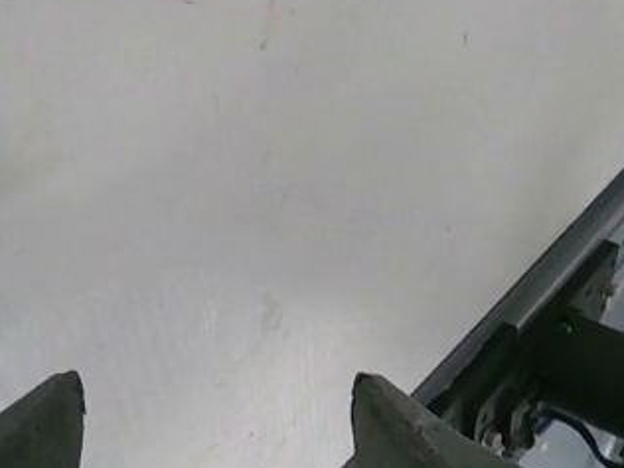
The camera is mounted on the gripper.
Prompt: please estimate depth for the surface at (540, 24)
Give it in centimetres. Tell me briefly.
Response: The estimated depth of the surface at (540, 24) from the camera is 35.9 cm.

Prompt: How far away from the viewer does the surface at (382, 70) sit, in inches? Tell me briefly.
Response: The depth of the surface at (382, 70) is 10.5 in.

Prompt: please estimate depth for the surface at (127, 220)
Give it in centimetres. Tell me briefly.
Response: From the viewpoint of this photo, the surface at (127, 220) is 19.1 cm away.

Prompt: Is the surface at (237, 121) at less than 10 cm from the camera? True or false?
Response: False

